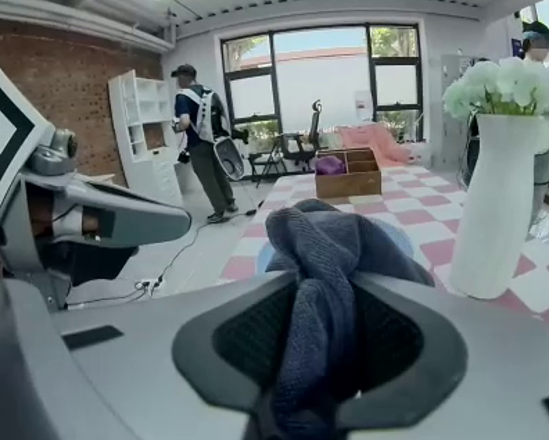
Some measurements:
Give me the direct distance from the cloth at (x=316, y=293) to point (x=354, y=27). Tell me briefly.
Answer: Estimated: 4.07 m.
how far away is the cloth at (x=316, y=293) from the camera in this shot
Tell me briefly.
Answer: Depth: 0.09 m.
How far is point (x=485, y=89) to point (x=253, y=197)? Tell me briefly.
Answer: Somewhere around 2.98 m.
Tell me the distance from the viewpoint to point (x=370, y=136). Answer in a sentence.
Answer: The camera is 2.17 m from point (x=370, y=136).
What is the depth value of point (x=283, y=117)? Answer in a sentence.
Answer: Point (x=283, y=117) sits about 3.33 m away.
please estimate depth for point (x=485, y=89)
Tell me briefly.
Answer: 0.11 m from the camera.
